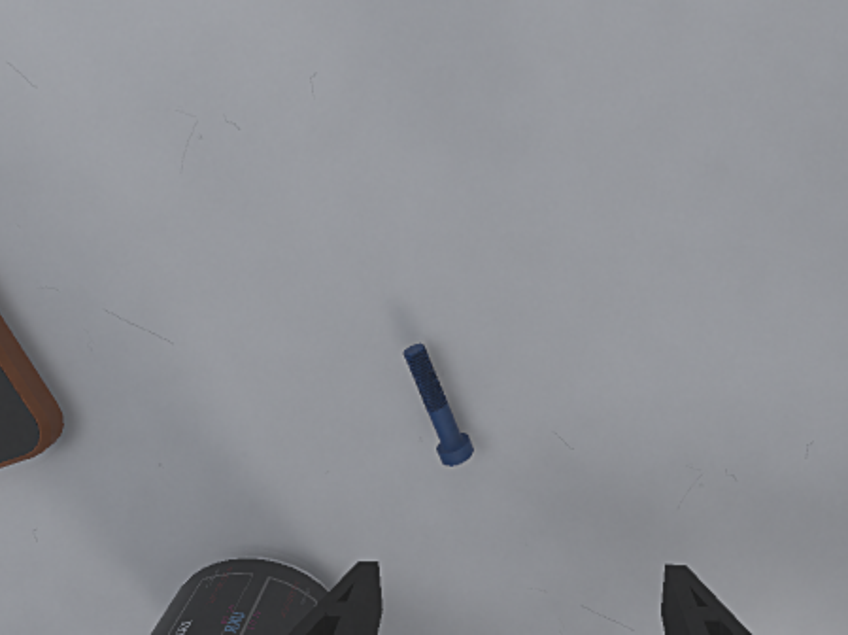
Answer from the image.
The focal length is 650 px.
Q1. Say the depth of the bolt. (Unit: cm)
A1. I'd say 16.7 cm.

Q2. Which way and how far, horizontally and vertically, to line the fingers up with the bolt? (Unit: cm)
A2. Move 2.1 cm left and 1.4 cm up to align with the bolt.

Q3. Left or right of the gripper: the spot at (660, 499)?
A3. Right, as far as I can tell.

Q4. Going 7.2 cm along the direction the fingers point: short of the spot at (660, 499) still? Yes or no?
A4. No.

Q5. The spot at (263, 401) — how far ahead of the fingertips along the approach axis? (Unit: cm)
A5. Still 5.3 cm.

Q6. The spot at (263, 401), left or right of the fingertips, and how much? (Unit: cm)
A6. Roughly 6.9 cm left.

